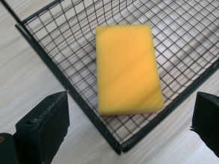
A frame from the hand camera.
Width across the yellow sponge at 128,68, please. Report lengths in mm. 66 mm
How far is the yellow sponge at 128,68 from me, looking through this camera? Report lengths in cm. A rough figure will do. 18 cm
